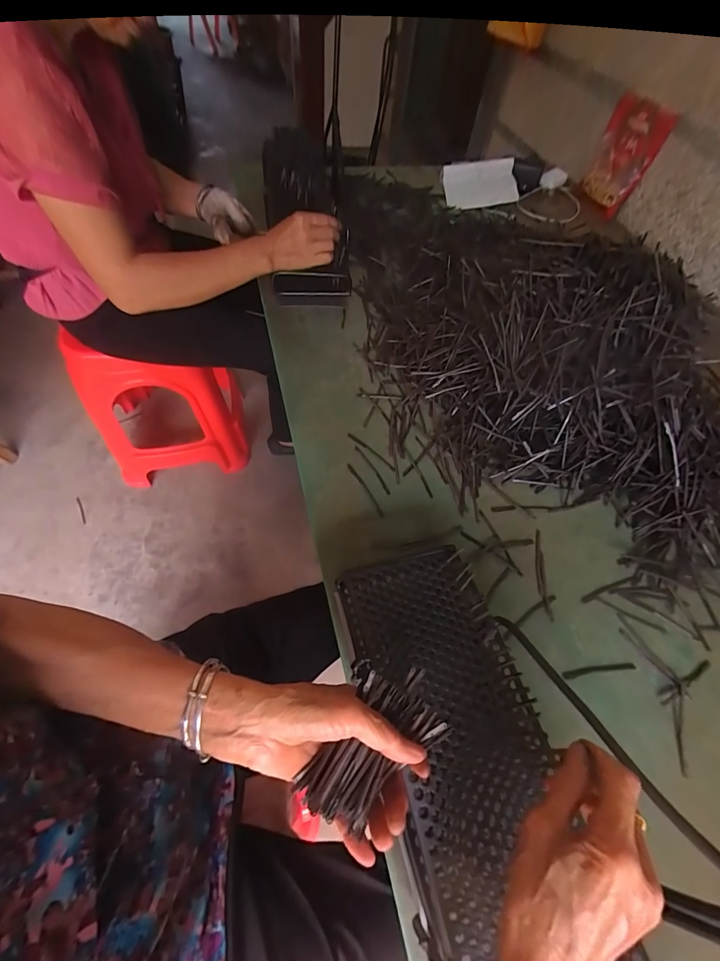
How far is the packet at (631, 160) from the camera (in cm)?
99.5
